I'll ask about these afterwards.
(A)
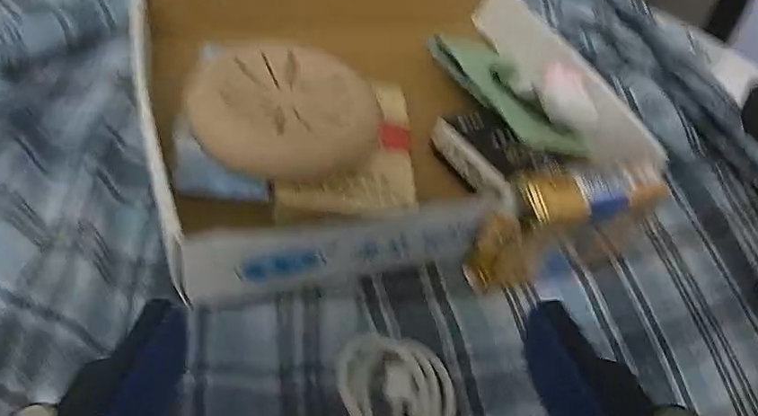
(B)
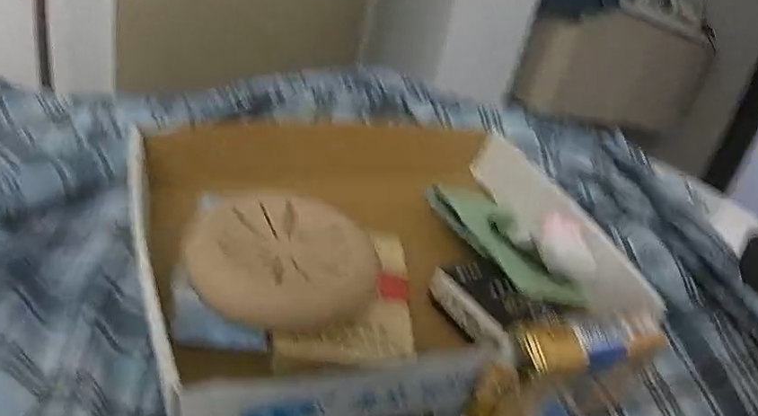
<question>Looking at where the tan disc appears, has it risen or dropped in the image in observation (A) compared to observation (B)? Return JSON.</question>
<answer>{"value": "risen"}</answer>
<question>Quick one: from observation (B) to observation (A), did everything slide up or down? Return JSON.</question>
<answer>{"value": "up"}</answer>
